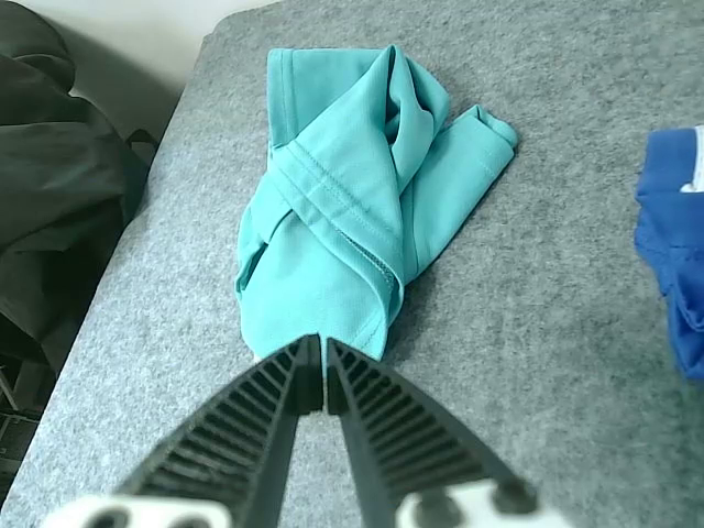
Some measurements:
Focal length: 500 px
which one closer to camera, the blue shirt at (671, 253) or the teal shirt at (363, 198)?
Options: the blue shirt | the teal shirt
the blue shirt
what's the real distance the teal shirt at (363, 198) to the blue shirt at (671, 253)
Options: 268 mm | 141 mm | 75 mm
141 mm
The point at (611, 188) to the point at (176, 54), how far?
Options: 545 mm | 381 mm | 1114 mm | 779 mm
545 mm
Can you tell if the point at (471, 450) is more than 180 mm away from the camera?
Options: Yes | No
No
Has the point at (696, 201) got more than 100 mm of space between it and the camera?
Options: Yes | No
Yes
